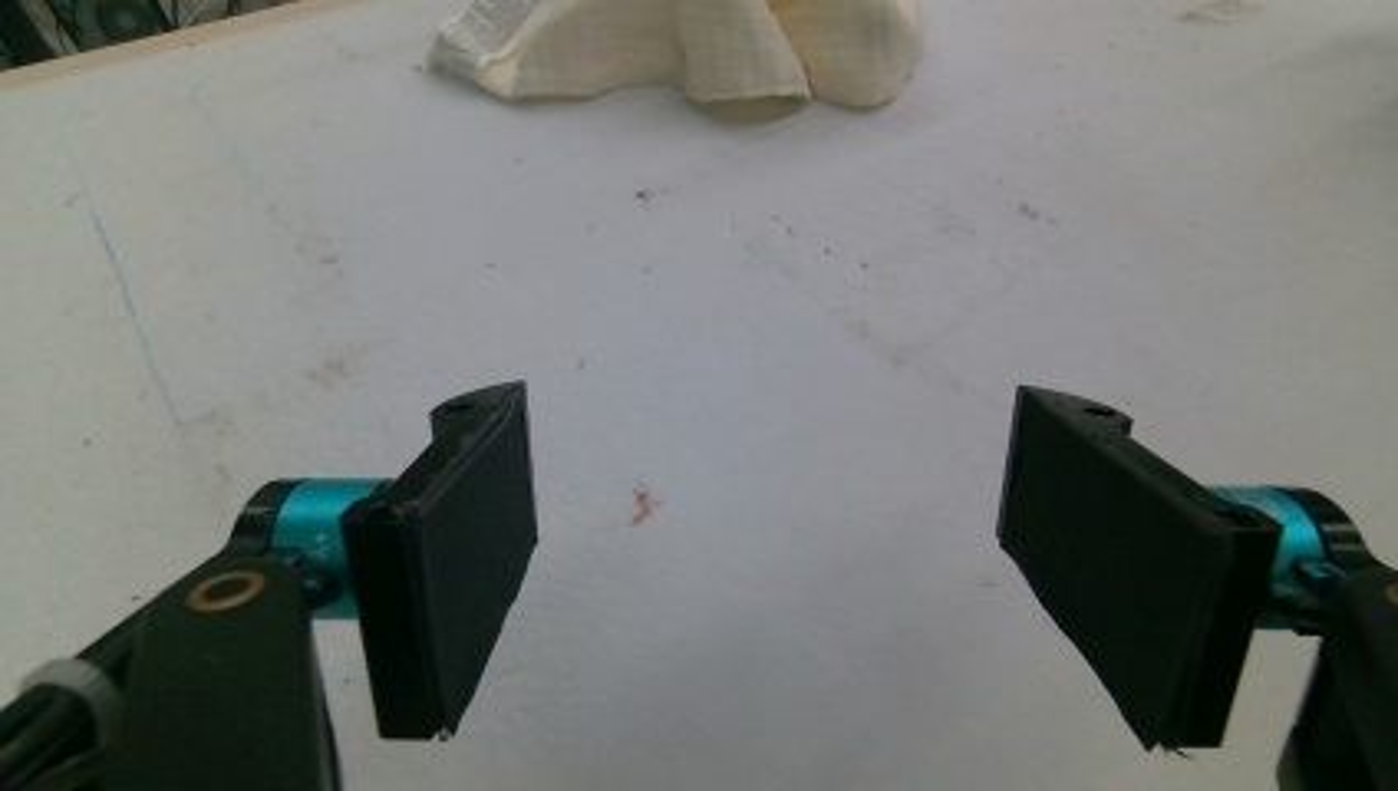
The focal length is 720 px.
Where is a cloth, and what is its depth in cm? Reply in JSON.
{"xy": [832, 51], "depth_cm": 30.6}
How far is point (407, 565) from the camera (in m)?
0.07
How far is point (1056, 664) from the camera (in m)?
0.16
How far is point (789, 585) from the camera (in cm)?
17.3
